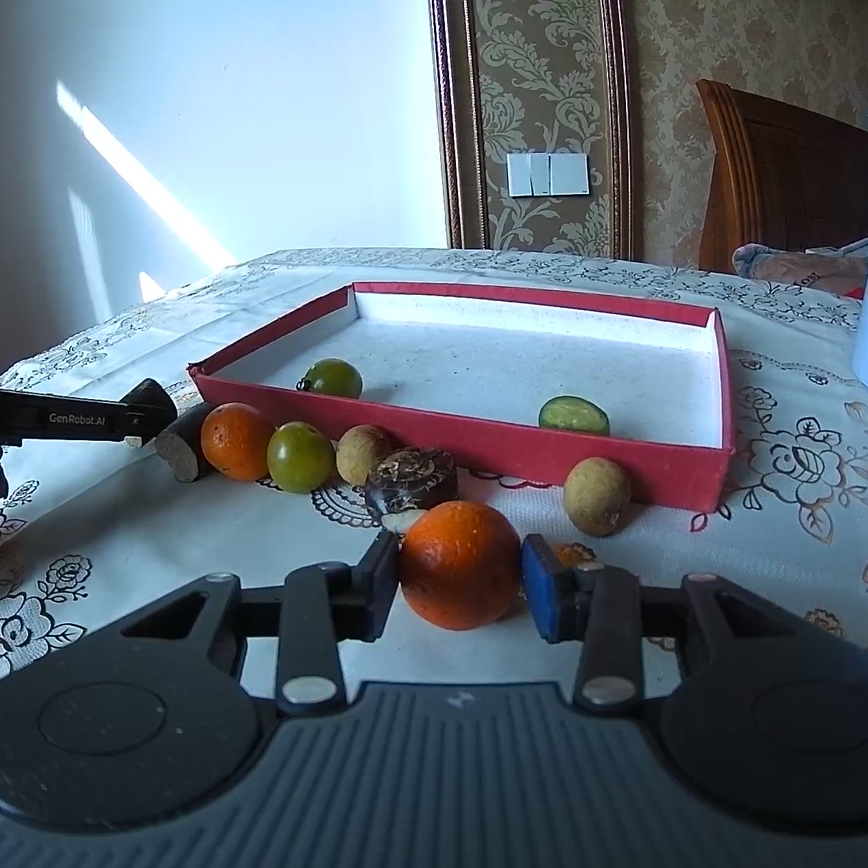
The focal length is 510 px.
### Rebuilding this photo as paper cutout layers, should the dark brown chunk located at column 413, row 479 be placed behind the orange located at column 459, row 573?
yes

### If someone wrongly assumed the dark brown chunk located at column 413, row 479 and the orange located at column 459, row 573 were equally far from the camera, would they overestimate or underestimate how big the orange located at column 459, row 573 is compared with the dark brown chunk located at column 413, row 479?
overestimate

